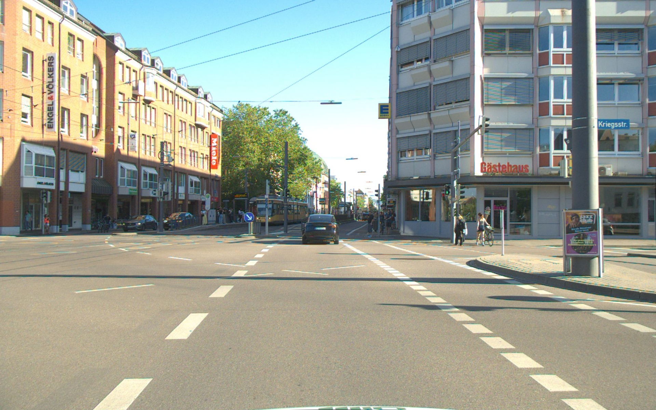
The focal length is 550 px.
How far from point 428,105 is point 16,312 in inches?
1247

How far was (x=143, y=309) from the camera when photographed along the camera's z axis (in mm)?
8473

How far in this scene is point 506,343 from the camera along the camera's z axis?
20.3 ft

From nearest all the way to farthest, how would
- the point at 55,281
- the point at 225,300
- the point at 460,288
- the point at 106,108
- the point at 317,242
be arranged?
the point at 225,300 < the point at 460,288 < the point at 55,281 < the point at 317,242 < the point at 106,108

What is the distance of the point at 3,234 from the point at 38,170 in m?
5.13

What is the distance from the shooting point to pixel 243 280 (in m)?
12.0

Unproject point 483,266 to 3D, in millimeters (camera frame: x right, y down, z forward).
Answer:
(3863, 1589, 14155)

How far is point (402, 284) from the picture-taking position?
441 inches

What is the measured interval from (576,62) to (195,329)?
29.2 ft

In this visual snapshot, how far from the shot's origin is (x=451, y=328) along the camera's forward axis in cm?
697

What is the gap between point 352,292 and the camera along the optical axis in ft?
32.9

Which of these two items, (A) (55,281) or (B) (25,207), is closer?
(A) (55,281)

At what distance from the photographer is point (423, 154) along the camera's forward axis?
123 ft

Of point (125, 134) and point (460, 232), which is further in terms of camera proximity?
point (125, 134)

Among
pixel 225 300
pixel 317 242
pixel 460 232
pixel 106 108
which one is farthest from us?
pixel 106 108

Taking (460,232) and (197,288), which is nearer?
(197,288)

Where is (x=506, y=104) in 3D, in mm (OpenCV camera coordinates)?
(10790, -5815, 34421)

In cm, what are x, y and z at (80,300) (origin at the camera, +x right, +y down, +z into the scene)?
(-430, 160, 938)

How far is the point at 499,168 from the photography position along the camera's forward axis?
33464 mm

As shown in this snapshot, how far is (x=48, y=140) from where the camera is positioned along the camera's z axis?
142 ft

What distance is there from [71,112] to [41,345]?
45.5 meters

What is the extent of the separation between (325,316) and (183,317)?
200 centimetres

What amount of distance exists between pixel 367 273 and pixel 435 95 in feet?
82.9
